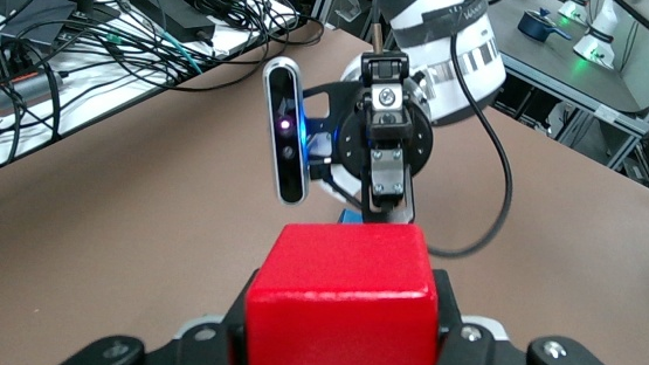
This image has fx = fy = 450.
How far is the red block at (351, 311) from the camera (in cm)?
11.1
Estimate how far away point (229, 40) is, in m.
1.015
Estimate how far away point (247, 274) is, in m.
0.537
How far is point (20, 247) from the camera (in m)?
0.461
